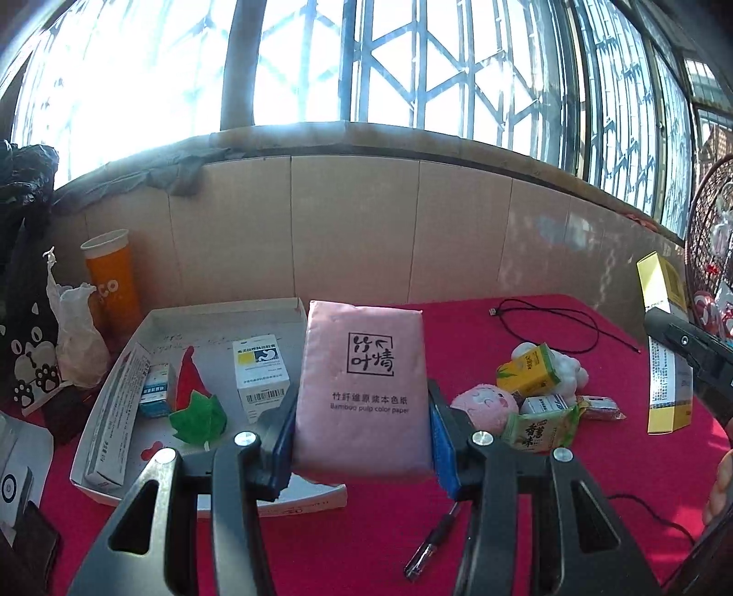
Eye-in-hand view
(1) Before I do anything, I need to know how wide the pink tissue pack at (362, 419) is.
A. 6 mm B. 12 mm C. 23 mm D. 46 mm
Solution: D
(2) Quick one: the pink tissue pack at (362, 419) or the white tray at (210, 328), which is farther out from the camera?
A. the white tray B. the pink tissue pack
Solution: A
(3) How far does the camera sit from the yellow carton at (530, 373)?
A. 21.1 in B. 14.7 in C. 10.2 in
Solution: C
